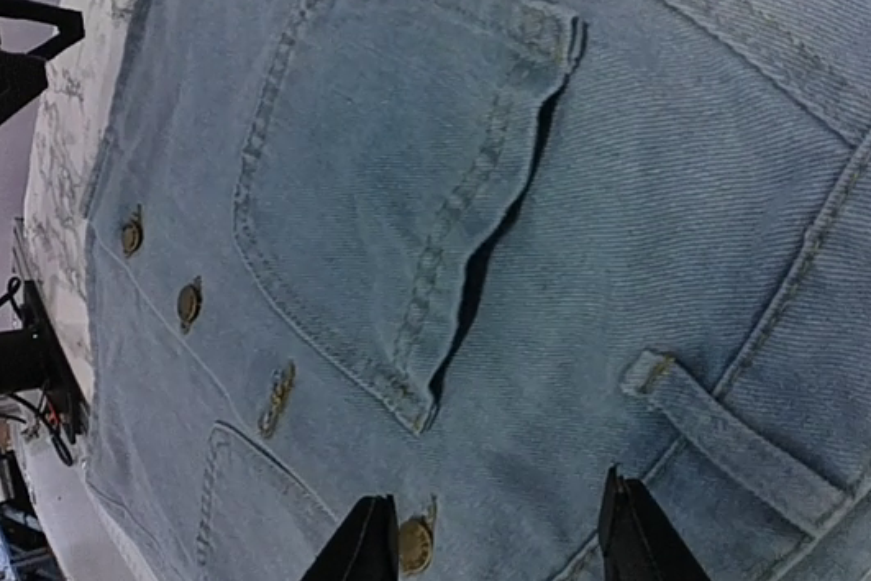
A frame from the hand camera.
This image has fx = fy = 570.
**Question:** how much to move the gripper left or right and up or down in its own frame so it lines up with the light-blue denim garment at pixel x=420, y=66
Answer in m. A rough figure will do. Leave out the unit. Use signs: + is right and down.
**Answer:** [-0.02, -0.06]

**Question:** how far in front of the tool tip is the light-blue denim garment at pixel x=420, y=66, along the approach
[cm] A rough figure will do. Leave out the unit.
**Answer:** 10

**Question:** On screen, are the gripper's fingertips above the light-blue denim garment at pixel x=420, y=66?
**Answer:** no

